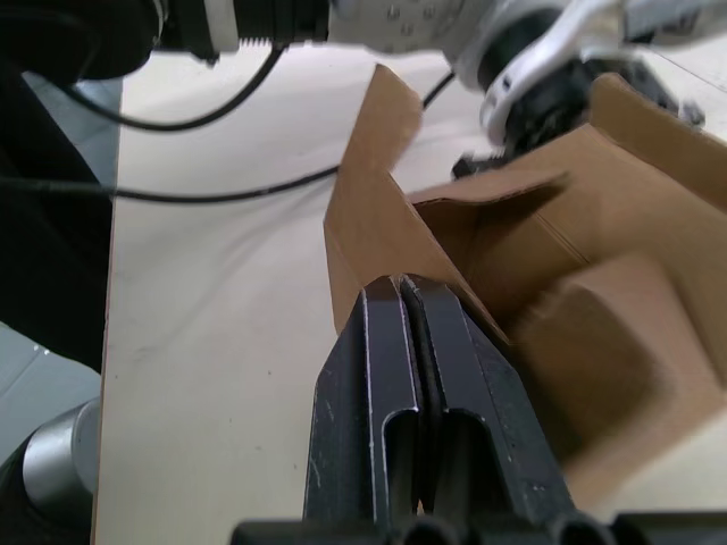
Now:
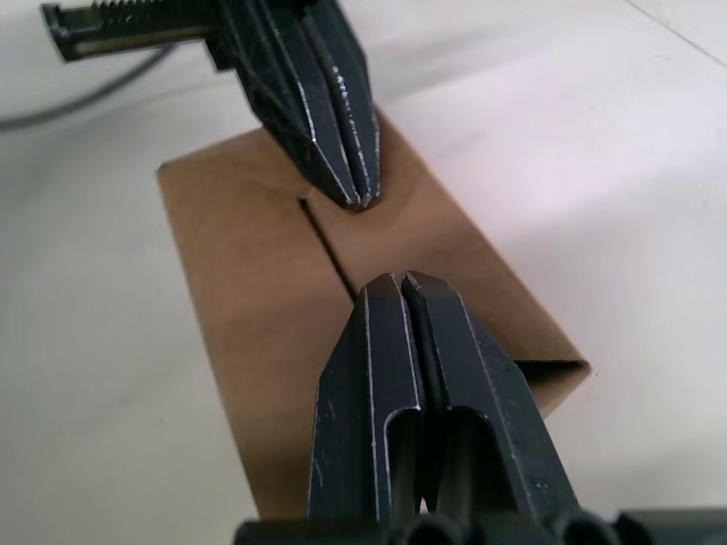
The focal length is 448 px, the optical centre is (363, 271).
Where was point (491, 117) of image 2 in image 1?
hidden
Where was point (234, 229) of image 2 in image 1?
hidden
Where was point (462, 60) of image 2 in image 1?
hidden
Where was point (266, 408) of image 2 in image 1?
hidden
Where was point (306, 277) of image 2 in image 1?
hidden
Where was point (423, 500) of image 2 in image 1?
on the gripper
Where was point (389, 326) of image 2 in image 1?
on the gripper
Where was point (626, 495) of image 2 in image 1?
out of view
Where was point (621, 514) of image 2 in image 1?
on the gripper
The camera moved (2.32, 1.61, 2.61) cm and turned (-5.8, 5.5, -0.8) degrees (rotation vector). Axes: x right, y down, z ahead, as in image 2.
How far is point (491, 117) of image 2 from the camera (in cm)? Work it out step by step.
Same point in image 1: hidden, so can't triangulate
Depth by eye ≈ 19.9 cm
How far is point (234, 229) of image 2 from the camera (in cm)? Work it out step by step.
Same point in image 1: hidden, so can't triangulate
Depth by eye ≈ 11.7 cm
